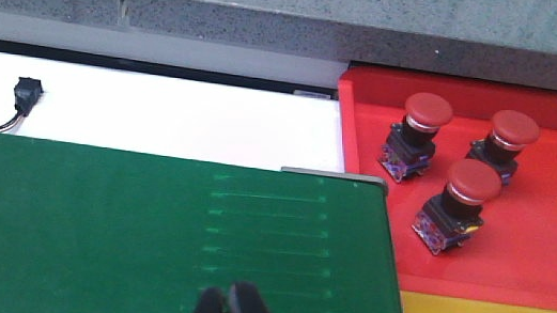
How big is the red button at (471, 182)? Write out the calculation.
Physical size ≈ 3.6 cm
Endpoints: (448, 182), (500, 182)
Size in pixels = 500 - 448 = 52 px
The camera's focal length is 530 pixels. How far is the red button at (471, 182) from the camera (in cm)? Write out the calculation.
Distance from the camera = focal length * physical size / size in pixels = 530 * 3.6 / 52 = 36.7 cm
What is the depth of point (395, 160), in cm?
46.5
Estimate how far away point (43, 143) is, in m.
0.372
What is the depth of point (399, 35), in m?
0.472
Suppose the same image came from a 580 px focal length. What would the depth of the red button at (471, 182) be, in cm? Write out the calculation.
Distance from the camera = focal length * physical size / size in pixels = 580 * 3.6 / 52 = 40.2 cm
